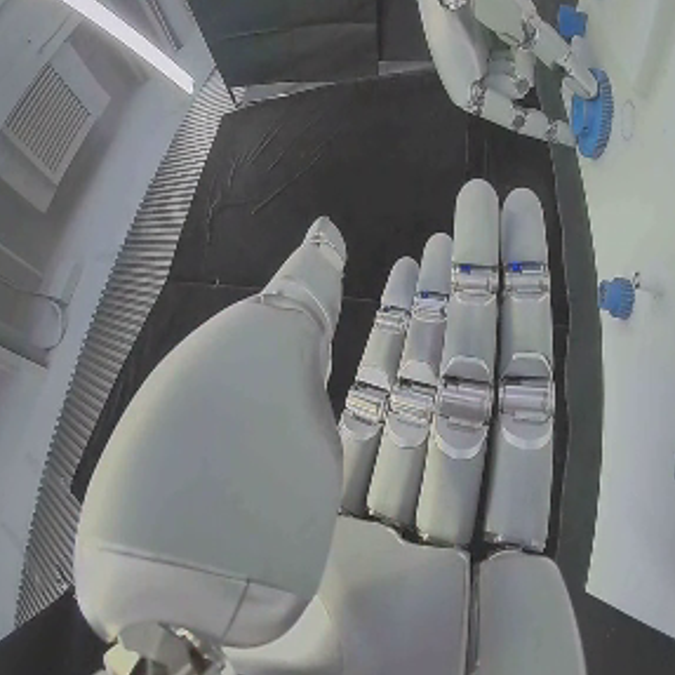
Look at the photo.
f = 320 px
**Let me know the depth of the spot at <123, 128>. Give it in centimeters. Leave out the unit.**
168.9

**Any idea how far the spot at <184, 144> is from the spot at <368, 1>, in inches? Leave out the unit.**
44.3

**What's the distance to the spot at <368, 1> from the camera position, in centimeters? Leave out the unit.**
86.2

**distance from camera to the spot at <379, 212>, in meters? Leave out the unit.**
0.847

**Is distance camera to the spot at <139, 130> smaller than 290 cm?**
Yes

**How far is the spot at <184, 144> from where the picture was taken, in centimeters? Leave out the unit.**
147.5

